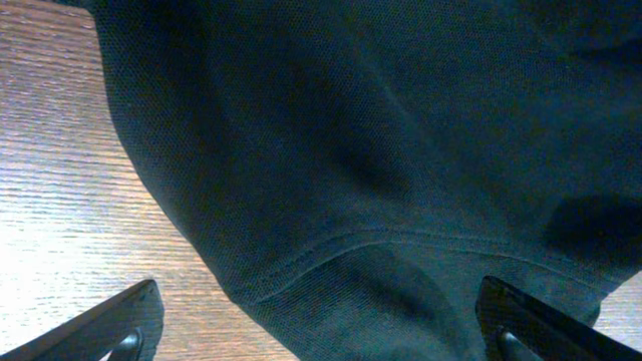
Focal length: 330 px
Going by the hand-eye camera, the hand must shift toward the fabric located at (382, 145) up.
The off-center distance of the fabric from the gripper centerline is 24 millimetres to the right.
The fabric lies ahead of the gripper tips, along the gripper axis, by 48 millimetres.
